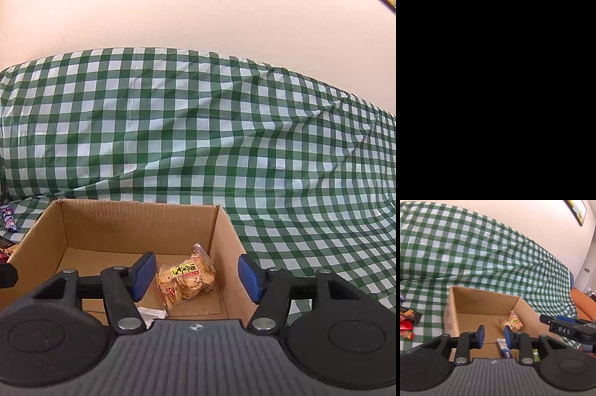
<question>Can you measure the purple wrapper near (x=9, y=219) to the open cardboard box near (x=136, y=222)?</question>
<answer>358 millimeters.</answer>
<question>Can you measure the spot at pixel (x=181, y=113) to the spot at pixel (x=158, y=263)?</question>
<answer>368 millimeters.</answer>
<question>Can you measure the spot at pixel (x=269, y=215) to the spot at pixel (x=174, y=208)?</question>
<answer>343 millimeters.</answer>
